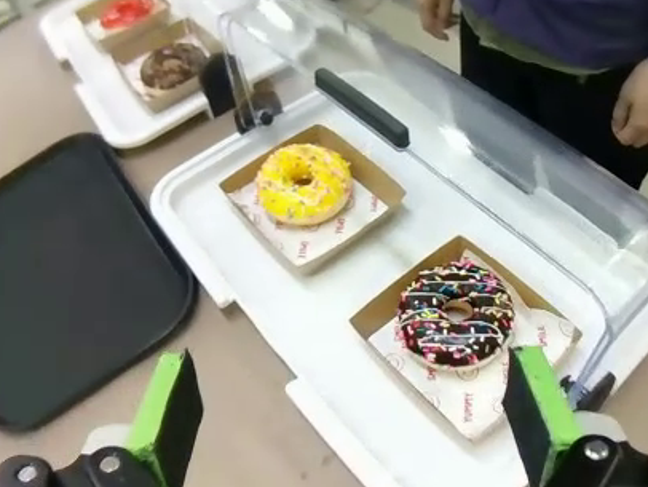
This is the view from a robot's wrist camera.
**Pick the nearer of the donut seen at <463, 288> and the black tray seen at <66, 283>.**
donut

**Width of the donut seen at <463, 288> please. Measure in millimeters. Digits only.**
93

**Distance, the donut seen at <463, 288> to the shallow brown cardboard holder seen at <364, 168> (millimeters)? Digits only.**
173

